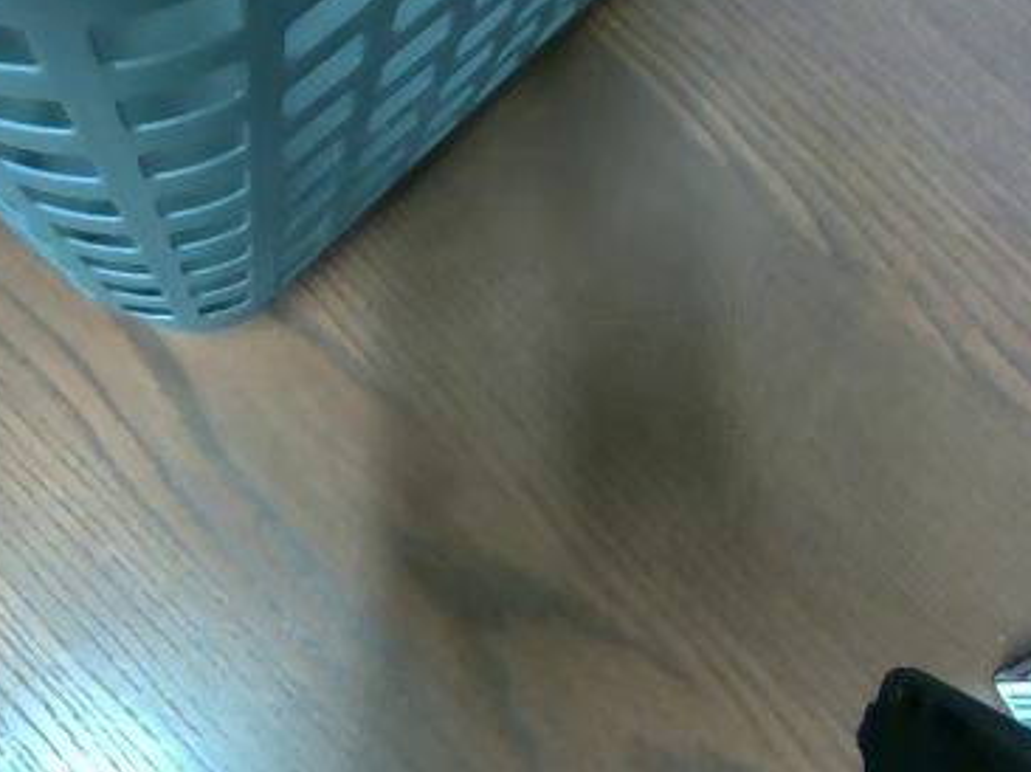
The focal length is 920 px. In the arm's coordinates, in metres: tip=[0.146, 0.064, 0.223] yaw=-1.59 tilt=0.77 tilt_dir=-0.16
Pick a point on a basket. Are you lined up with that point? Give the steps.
Basket: pixel (173, 66)
Spot straight below the gripper: (320, 704)
Offset right in the image ≈ -0.038 m
Offset up in the image ≈ 0.113 m
Image right, in the arm's axes = (cos(yaw), sin(yaw)) = (cos(-1.59), sin(-1.59)) = (-0.019, -1.000)
Image up, in the arm's axes = (-sin(yaw), cos(yaw)) = (1.000, -0.019)
Move = offset right × image right + offset up × image up = -0.038 × (-0.019, -1.000) + 0.113 × (1.000, -0.019) = (0.114, 0.036) m
Goal = tip + move = (0.146, 0.064) + (0.114, 0.036) = (0.260, 0.100) m
Distance to move = √(0.114² + 0.036²) = 0.120 m
Lined up (within 0.02 m)? 0.120 ≥ 0.02, so no
